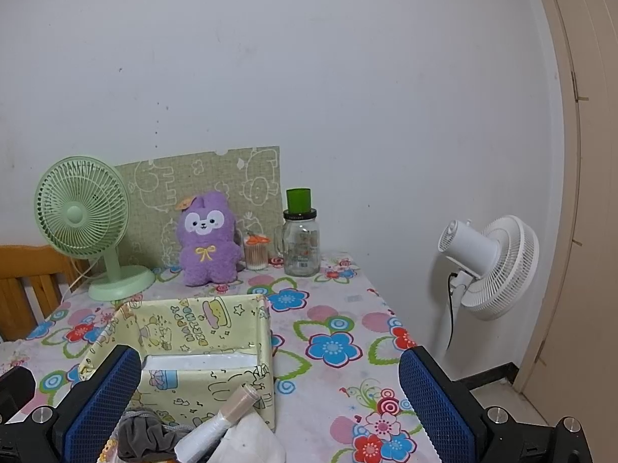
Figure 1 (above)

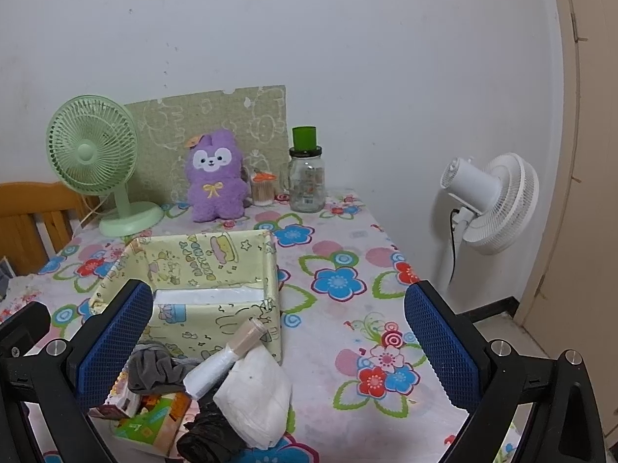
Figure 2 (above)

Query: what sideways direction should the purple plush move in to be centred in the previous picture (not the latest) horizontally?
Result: right
